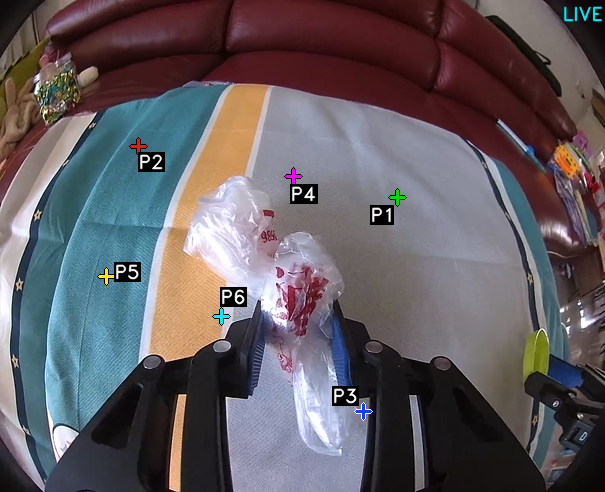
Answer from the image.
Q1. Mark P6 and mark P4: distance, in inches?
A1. 4.6

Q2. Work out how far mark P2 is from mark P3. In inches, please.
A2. 11.2

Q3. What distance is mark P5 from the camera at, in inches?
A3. 4.8

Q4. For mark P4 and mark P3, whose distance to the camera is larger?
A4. mark P4

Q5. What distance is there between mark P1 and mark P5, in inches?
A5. 9.3

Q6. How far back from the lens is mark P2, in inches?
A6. 7.0

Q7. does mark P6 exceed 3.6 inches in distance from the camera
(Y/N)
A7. Y

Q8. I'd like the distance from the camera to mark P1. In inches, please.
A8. 7.3

